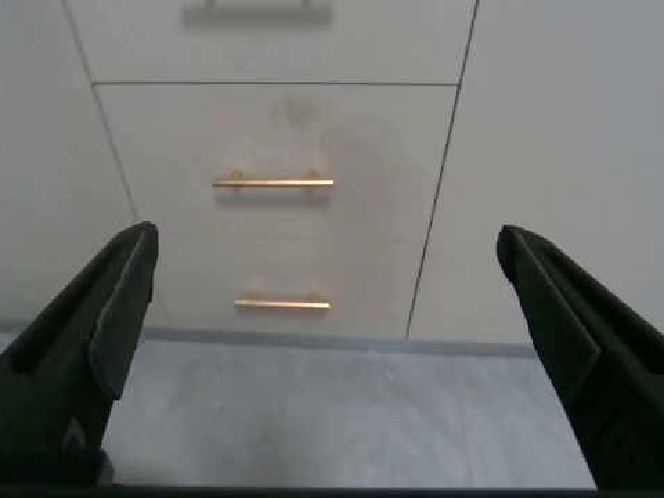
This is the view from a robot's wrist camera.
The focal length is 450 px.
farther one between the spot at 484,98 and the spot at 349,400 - The spot at 349,400
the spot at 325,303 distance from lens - 31.7 inches
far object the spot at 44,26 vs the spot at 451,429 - The spot at 451,429
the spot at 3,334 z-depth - 34.9 inches
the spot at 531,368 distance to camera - 34.2 inches
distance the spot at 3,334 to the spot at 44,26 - 27.5 inches
